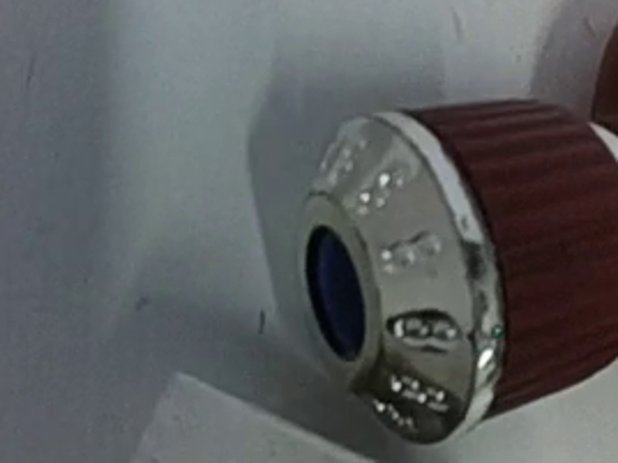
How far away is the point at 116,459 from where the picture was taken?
3.99 inches

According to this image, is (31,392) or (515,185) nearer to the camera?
(515,185)

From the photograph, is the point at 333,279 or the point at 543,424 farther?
the point at 543,424

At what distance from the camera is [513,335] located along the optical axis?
2.98 inches

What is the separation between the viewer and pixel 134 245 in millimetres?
106

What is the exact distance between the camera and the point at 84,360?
10.2 centimetres

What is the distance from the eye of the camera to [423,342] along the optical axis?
0.257 feet

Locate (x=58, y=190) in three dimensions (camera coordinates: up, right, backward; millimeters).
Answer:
(6, -35, -105)

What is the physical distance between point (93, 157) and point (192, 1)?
28 mm

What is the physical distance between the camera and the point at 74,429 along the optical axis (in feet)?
0.33

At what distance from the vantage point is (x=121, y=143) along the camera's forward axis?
0.353 feet

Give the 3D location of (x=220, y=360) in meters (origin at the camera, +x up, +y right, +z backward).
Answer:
(-0.018, -0.012, -0.106)

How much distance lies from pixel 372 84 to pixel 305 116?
1.2 cm

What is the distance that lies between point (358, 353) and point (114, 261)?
39mm

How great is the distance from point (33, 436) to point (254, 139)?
0.170 ft

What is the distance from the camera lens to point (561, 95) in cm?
12.2
